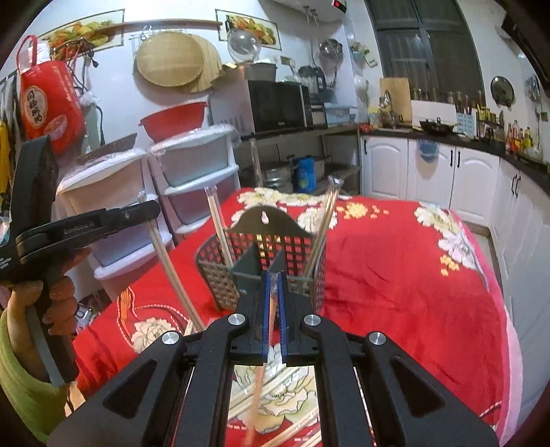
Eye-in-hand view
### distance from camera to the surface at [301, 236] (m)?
0.288 m

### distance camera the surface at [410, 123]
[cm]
157.9 cm

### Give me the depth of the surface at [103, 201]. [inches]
20.6 in

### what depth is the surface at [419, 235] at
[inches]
16.1 in

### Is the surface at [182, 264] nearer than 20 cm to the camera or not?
no

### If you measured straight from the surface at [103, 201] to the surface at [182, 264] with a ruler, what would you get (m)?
0.383 m

